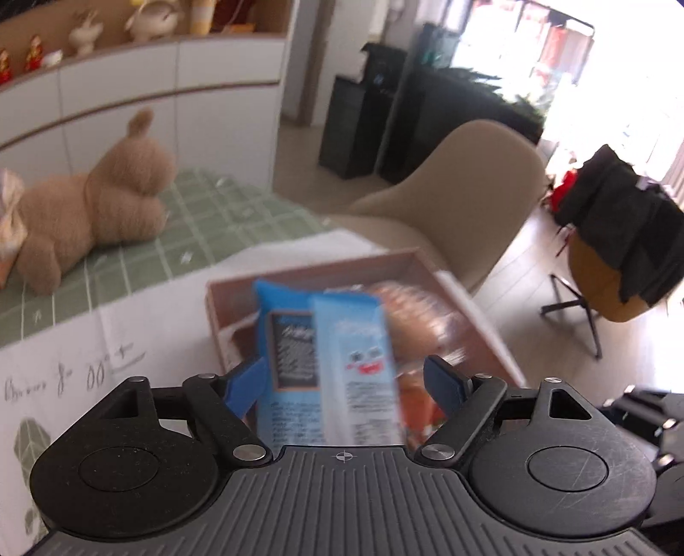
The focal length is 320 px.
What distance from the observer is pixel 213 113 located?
0.977m

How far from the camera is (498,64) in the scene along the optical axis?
5.224ft

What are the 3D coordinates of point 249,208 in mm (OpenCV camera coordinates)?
(-121, -98, 399)

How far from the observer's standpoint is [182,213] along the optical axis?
368 mm

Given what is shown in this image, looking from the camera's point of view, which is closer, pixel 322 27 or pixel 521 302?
pixel 521 302

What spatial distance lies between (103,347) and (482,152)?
96.4 cm

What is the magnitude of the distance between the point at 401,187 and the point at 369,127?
44.72 inches

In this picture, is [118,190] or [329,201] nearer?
[118,190]

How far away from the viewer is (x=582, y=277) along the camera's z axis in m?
1.335

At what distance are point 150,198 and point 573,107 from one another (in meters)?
2.152

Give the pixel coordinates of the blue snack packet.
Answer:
(329, 364)

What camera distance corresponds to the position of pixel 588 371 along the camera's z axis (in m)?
1.375

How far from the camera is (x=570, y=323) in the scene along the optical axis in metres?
1.620

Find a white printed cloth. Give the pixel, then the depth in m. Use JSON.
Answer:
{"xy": [107, 342], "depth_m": 0.224}

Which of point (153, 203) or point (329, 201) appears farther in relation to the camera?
point (329, 201)

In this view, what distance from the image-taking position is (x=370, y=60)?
172.5 cm

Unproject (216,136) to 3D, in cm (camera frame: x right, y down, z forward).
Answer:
(-47.2, -54.9, 104.5)

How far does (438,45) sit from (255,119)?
1334mm

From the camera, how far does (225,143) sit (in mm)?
1092
